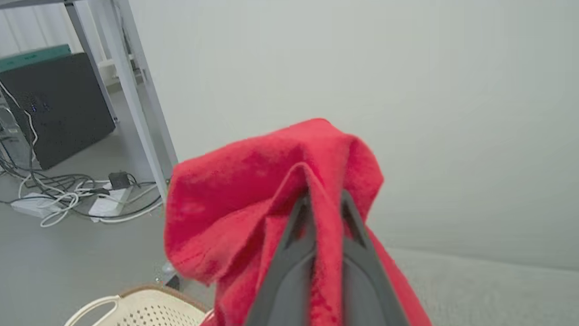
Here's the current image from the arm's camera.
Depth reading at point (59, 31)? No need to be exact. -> 256 cm
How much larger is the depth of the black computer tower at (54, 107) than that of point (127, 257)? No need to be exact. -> 64 cm
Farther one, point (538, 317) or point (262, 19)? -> point (262, 19)
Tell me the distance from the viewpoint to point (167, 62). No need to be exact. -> 69 cm
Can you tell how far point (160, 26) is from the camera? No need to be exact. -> 65 cm
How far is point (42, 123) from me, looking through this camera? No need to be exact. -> 157 cm
